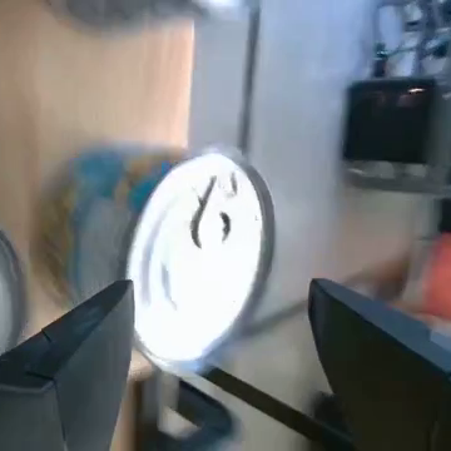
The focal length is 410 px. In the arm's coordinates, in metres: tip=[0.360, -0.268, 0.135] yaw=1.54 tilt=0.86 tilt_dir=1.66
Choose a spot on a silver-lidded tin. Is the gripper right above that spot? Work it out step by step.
Silver-lidded tin: pixel (201, 256)
Going straight down, the gripper lands at: (98, 251)
Gap right in the picture ~ 0.028 m
Gap up in the picture ~ -0.003 m
Picture right, in the arm's axes = (cos(yaw), sin(yaw)) = (cos(1.54), sin(1.54)) = (0.031, 1.000)
Picture up, in the arm's axes = (-sin(yaw), cos(yaw)) = (-1.000, 0.031)
Move = gap right * picture right + gap up * picture up = 0.028 * (0.031, 1.000) + (-0.003) * (-1.000, 0.031) = (0.004, 0.028) m
Goal = tip + move = (0.360, -0.268) + (0.004, 0.028) = (0.364, -0.240) m
Distance to move = sqrt(0.004**2 + 0.028**2) = 0.028 m
Lined up (within 0.02 m)? 0.028 >= 0.02, so no
